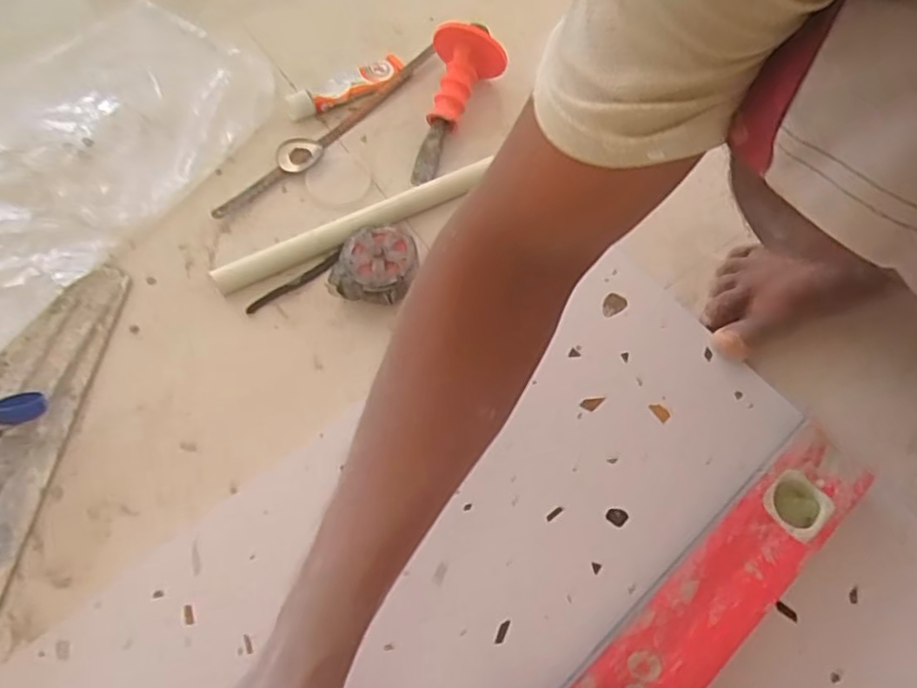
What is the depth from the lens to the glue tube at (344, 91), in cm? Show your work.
Edge pixels: (287, 112), (403, 65)
Actual size across the line of sight ≈ 13.2 cm
Apparent size = sqrt((403 - 287)^2 + (112 - 65)^2) = 125 px
Focal length ≈ 630 px
Distance from the camera = focal length * actual size / apparent size = 630 * 13.2 / 125 = 66.5 cm
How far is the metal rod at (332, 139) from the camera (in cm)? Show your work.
Edge pixels: (217, 220), (434, 54)
Actual size across the line of sight ≈ 27.7 cm
Apparent size = sqrt((434 - 217)^2 + (220 - 54)^2) = 273 px
Distance from the camera = focal length * actual size / apparent size = 630 * 27.7 / 273 = 63.9 cm
